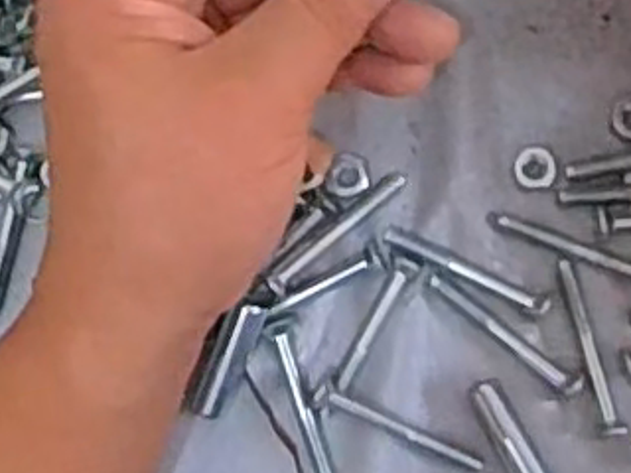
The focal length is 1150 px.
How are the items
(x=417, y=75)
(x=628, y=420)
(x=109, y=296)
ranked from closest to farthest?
1. (x=109, y=296)
2. (x=417, y=75)
3. (x=628, y=420)

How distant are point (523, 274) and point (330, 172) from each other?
68 mm

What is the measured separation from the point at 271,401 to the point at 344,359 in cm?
2.6

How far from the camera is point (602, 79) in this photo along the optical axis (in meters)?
0.364

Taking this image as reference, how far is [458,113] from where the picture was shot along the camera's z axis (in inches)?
14.35

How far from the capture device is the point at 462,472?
35.4cm

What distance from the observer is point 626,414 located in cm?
34.8

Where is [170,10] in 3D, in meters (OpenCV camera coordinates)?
(-0.034, -0.053, 0.275)

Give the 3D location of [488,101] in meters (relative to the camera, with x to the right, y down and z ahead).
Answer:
(0.054, -0.042, 0.364)

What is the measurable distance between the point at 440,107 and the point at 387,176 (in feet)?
0.090

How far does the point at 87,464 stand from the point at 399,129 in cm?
14.7

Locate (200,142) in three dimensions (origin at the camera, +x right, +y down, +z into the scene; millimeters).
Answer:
(-27, -22, 270)

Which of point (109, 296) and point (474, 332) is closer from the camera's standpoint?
point (109, 296)

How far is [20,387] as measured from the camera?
287mm

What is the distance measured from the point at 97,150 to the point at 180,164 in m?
0.021

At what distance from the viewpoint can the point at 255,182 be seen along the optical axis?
0.277 m

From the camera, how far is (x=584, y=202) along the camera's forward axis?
0.357 meters

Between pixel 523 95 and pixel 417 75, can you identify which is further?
pixel 523 95

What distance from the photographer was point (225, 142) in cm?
27.3

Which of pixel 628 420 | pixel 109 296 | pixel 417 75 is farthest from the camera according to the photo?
pixel 628 420

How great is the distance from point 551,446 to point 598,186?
8.2 cm

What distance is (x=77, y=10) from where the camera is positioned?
275mm

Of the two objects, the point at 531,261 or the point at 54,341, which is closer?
the point at 54,341
